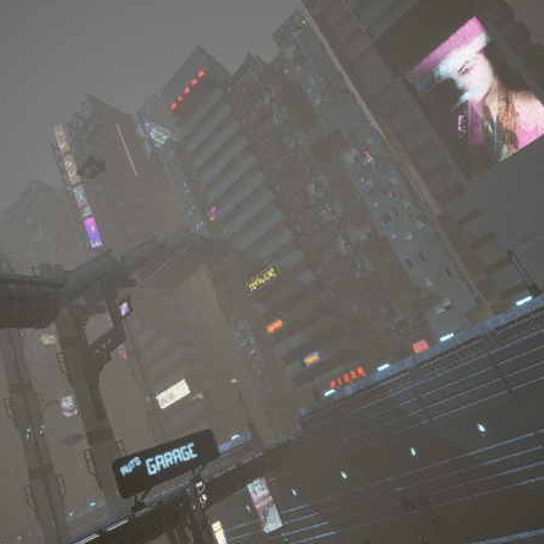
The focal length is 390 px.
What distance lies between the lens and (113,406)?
75.7 meters

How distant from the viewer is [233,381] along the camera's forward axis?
6507 centimetres

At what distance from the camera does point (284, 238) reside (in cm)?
4986

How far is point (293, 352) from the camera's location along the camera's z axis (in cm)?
4770

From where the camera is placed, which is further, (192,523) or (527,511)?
(527,511)

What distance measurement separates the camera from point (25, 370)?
4140 centimetres

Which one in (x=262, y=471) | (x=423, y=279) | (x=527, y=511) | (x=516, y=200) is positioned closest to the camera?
(x=527, y=511)

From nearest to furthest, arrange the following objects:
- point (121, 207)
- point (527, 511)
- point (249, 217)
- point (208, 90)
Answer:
point (527, 511), point (249, 217), point (208, 90), point (121, 207)

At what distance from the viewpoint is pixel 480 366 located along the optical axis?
92.0 feet

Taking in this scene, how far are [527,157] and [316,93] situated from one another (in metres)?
26.4

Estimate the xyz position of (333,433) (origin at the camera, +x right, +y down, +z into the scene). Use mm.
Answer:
(5490, 14390, 33331)

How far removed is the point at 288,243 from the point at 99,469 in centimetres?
3195

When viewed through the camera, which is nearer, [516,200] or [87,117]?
[516,200]

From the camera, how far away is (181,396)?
2318 inches

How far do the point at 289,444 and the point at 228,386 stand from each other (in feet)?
99.4

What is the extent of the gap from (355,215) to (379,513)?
32330mm

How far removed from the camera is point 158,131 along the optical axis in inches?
3177

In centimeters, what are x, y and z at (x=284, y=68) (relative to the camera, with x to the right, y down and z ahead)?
(182, -2871, 6025)

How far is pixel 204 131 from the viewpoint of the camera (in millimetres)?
59326

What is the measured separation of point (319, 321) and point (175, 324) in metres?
27.5

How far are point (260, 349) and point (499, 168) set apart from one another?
33.6 meters

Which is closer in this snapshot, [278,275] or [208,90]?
[278,275]

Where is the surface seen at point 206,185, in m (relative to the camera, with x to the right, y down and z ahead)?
(-9.44, -12.04, 58.32)
